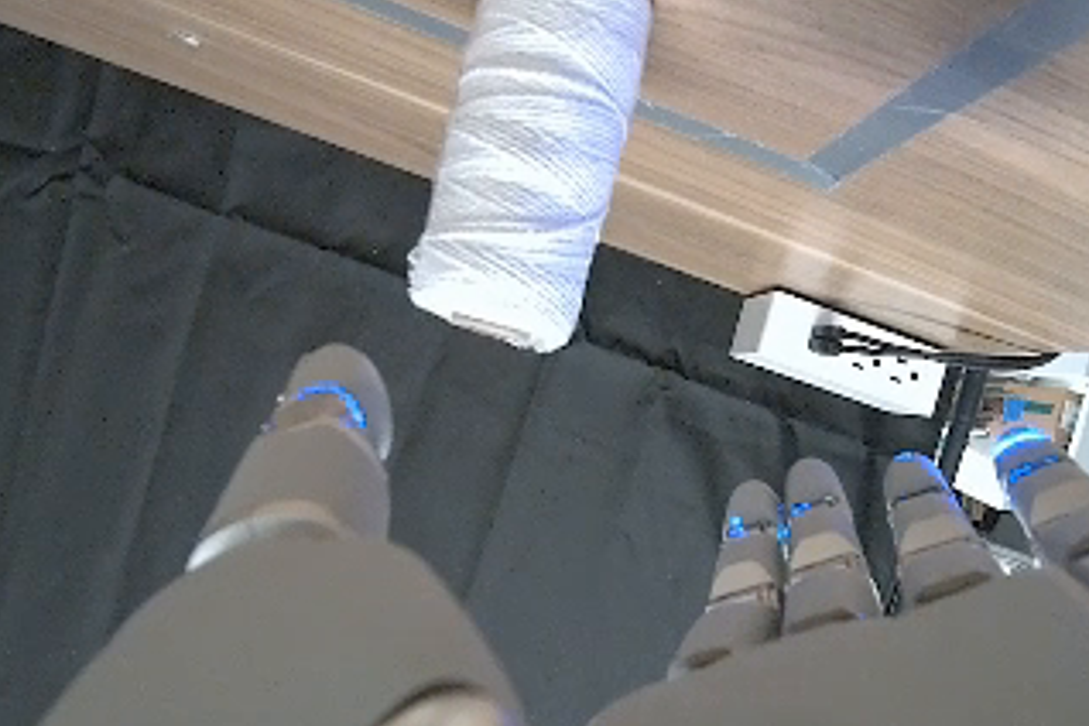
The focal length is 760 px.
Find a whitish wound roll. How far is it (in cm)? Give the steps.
Position in the image: (563, 11)
Endpoints: (450, 117), (619, 162)
Size in pixels = sqrt((619 - 450)**2 + (162 - 117)**2) = 175 px
Actual size ~ 4.8 cm
Distance = focal length * actual size / size in pixels = 760 * 4.8 / 175 = 20.8 cm
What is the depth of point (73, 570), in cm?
65.1
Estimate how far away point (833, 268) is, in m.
0.441
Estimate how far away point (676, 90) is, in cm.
27.8
